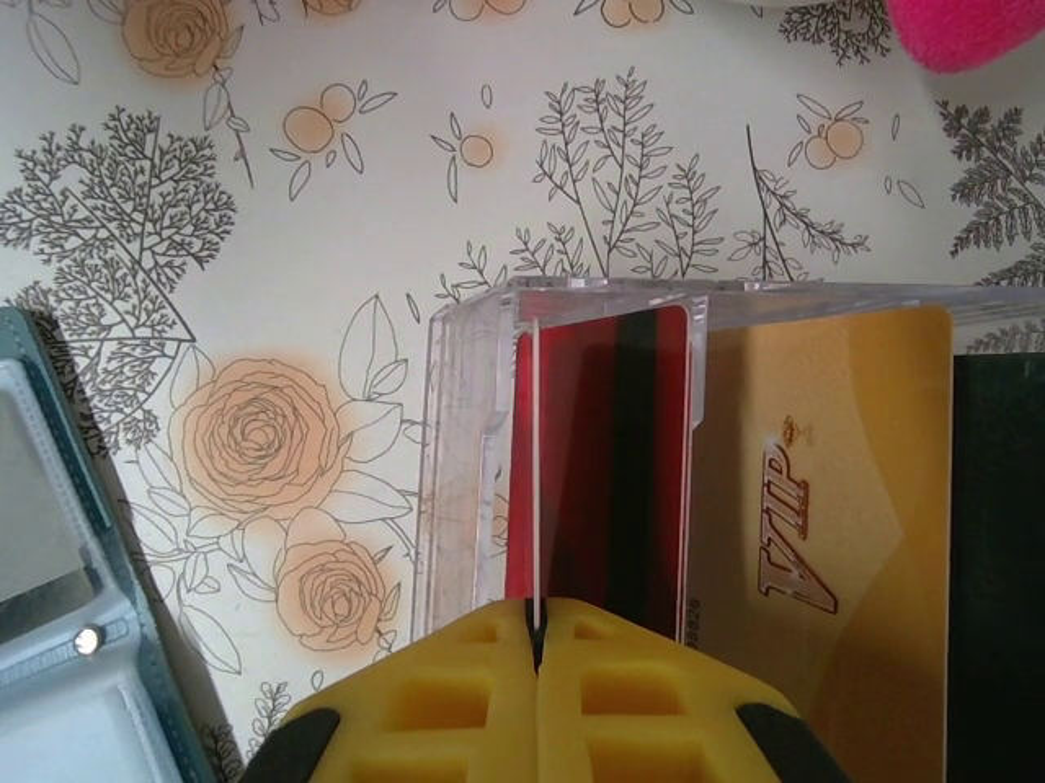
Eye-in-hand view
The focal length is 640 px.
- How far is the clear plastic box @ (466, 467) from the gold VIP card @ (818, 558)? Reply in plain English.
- About 7.9 cm apart.
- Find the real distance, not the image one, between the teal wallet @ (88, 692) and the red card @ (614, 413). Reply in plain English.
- Looks like 13.1 cm.
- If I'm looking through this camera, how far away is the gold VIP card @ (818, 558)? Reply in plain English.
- Estimated at 10.9 cm.
